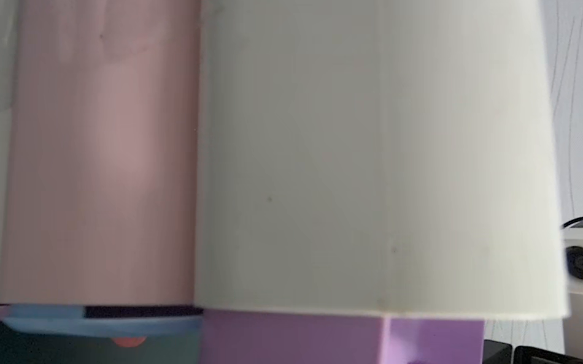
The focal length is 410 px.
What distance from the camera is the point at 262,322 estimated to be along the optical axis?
6.5 cm

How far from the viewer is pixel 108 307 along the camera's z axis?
0.260 ft

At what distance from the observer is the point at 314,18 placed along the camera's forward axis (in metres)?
0.069

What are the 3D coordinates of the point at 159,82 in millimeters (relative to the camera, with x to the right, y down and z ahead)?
(-26, -18, 82)

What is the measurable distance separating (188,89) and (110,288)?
40 millimetres

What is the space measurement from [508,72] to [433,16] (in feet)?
0.047

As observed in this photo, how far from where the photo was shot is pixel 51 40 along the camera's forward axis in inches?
3.32

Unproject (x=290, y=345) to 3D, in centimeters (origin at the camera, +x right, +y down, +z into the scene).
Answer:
(0.0, 2.4, 6.3)

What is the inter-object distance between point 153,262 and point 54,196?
0.079 ft

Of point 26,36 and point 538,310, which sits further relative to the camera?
point 26,36

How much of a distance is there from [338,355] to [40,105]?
7.5cm

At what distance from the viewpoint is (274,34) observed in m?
0.071

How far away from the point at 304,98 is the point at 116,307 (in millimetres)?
54

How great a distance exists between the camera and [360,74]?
0.218 feet

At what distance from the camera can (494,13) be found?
2.79 inches

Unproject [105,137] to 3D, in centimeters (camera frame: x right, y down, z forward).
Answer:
(-3.7, -0.8, 7.9)

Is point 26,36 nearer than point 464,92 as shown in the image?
No

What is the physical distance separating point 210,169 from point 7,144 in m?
0.051

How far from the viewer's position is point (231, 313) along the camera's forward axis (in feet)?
0.220

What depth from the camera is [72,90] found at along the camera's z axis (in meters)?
0.081
